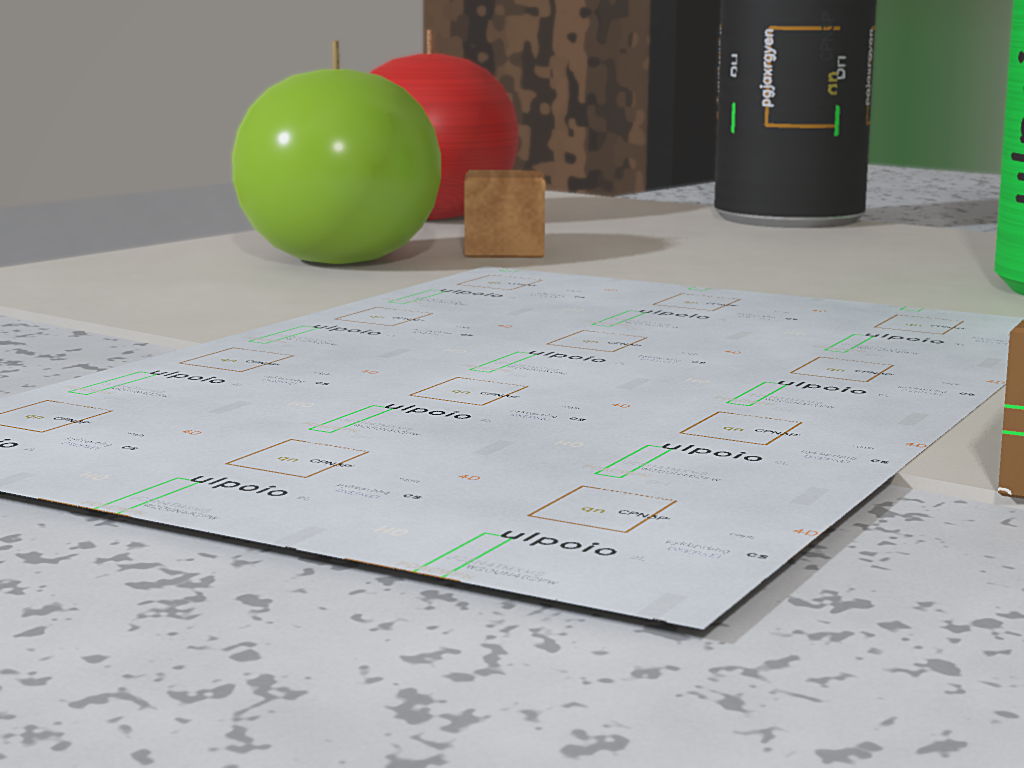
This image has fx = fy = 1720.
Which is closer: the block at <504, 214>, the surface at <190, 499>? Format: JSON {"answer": "surface at <190, 499>"}
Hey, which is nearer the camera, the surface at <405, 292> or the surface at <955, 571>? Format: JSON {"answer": "surface at <955, 571>"}
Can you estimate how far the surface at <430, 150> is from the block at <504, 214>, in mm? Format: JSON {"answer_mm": 44}
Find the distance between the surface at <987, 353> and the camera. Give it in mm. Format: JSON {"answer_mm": 484}
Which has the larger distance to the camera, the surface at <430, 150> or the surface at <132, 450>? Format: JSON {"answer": "surface at <430, 150>"}
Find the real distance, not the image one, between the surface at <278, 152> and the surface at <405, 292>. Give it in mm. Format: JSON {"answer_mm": 71}
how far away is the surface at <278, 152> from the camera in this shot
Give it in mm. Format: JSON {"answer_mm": 595}
